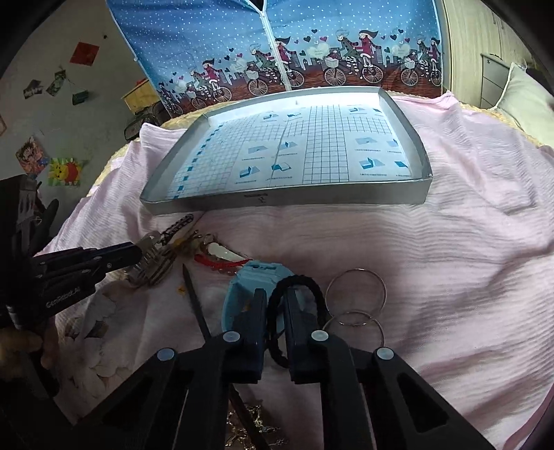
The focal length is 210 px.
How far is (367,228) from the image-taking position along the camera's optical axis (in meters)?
0.166

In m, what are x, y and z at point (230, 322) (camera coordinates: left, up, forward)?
(0.030, -0.057, 0.141)

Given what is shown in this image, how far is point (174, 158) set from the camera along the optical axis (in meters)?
0.315

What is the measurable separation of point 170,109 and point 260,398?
4.671 feet

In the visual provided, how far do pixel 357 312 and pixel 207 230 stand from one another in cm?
17.1

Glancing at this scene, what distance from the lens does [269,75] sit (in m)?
0.758

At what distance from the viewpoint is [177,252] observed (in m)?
0.208

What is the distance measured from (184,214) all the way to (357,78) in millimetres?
926

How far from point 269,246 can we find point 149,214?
0.202m

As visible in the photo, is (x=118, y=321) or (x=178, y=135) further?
(x=178, y=135)

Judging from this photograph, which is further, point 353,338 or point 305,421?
point 353,338

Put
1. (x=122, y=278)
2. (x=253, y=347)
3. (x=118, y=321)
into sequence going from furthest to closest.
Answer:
(x=122, y=278) > (x=118, y=321) > (x=253, y=347)

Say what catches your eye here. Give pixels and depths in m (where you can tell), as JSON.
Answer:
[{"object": "blue watch", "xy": [242, 294], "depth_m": 0.154}, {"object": "black hair tie", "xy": [298, 282]}]

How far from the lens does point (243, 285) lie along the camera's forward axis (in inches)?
6.00

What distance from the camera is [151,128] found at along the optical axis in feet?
1.313

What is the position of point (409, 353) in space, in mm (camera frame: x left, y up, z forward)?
(-86, -71, 101)

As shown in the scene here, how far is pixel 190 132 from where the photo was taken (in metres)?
0.345

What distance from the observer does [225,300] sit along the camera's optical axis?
14.8 centimetres
